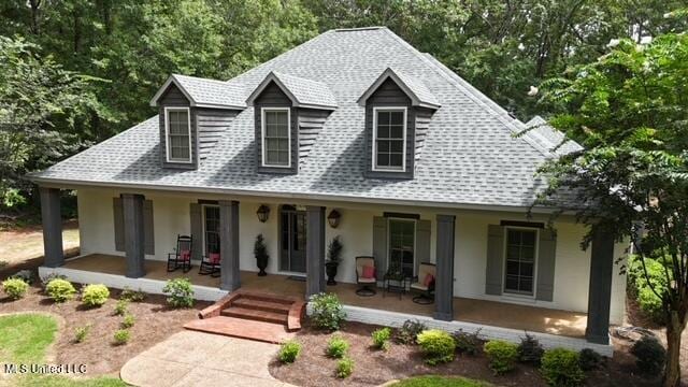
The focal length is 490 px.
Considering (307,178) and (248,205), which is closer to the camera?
(307,178)

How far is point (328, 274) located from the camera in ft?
43.5

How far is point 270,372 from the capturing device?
363 inches

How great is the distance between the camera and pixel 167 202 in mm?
15195

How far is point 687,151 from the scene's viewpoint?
7133 mm

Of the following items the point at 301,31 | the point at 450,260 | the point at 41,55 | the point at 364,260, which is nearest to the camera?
the point at 450,260

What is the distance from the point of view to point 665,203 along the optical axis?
7.52 m

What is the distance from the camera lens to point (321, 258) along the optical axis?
11.8 m

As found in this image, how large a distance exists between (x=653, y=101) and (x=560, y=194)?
104 inches

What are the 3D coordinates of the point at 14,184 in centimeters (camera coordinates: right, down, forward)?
(-1012, -28, 1499)

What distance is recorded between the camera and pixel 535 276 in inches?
462

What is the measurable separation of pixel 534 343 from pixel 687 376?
2.83 meters

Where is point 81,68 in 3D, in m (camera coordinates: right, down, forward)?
(-13.32, -6.35, 24.73)

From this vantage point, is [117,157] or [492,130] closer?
[492,130]

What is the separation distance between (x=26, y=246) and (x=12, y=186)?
5.76 meters

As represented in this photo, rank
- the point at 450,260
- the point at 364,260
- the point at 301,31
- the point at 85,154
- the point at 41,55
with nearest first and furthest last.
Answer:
the point at 450,260 < the point at 364,260 < the point at 85,154 < the point at 41,55 < the point at 301,31

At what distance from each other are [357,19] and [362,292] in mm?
22844

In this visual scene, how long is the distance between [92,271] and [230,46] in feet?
54.5

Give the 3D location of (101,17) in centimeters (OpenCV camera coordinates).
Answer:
(-1285, -931, 2586)

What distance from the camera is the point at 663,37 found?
7.83 metres

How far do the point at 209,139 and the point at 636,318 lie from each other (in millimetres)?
12122

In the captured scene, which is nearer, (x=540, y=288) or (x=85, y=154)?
(x=540, y=288)

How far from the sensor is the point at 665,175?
22.4 ft
